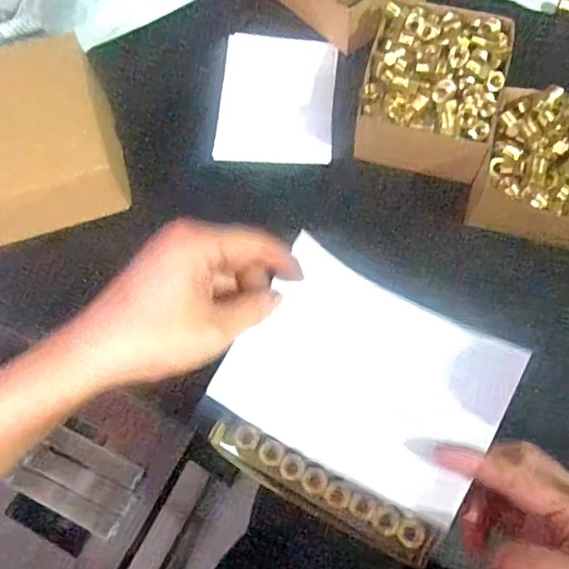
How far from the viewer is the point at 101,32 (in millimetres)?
575

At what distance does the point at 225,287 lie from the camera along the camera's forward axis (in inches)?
12.81

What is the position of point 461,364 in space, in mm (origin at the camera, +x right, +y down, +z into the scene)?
(101, 46, 321)

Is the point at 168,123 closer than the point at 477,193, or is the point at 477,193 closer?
the point at 477,193

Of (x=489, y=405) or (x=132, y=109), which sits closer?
(x=489, y=405)

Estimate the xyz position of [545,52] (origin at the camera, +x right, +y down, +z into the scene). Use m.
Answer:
(0.277, -0.245, 0.597)

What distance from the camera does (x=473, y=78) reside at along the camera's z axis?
1.590 feet

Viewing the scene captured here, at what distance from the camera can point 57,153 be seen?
0.474 meters

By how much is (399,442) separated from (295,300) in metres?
0.099

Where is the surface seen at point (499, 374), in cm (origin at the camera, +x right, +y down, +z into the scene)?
(12.0, 5.1, 31.3)

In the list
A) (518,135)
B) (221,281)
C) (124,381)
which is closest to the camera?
(124,381)

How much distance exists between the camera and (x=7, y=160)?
466 mm

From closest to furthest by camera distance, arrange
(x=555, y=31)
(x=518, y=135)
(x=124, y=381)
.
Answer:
(x=124, y=381) < (x=518, y=135) < (x=555, y=31)

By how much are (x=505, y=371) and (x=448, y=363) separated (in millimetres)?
31

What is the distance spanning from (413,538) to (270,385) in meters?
0.140

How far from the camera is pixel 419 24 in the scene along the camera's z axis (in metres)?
0.515

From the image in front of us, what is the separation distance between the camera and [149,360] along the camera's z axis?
0.279 metres

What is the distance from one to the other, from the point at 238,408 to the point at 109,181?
0.267 metres

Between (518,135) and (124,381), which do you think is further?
(518,135)

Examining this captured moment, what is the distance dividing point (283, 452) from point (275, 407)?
0.076 m

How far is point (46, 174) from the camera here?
468 millimetres

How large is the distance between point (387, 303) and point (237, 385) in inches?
4.00

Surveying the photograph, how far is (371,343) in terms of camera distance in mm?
332
